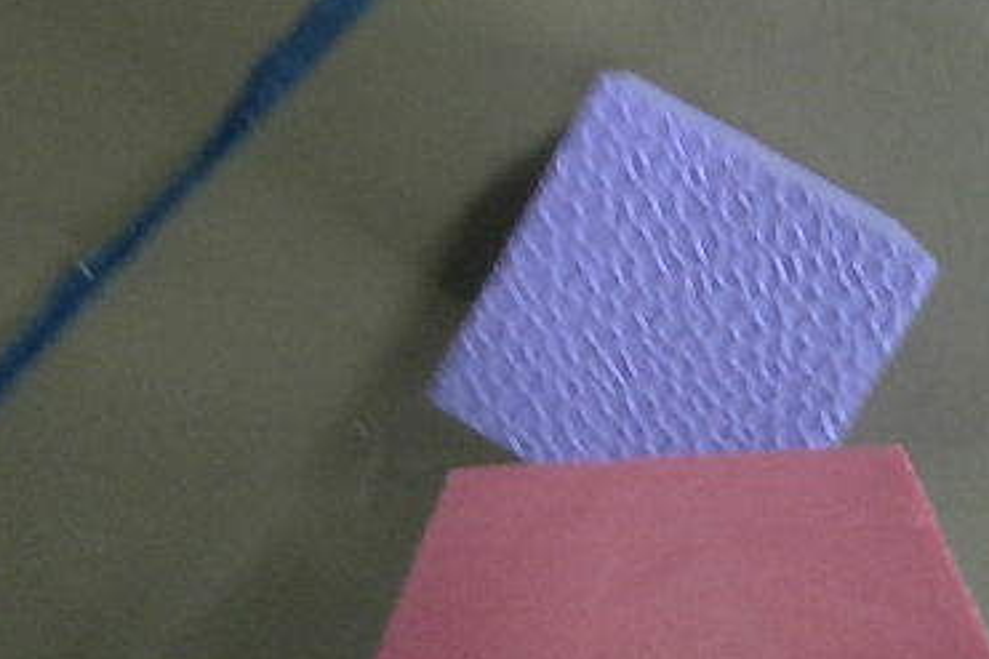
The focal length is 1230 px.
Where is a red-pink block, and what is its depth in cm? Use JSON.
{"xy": [691, 636], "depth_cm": 13.4}
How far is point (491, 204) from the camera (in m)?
0.260
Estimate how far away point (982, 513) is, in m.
0.248
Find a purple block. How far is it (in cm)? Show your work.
Position in the image: (691, 273)
Opposite edges: (516, 232), (852, 419)
Span in the image = sqrt((852 - 516)**2 + (419 - 232)**2) = 385 px
Physical span ~ 6.0 cm
Depth = focal length * physical span / span in the image = 1230 * 6.0 / 385 = 19.2 cm
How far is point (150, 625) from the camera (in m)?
0.276
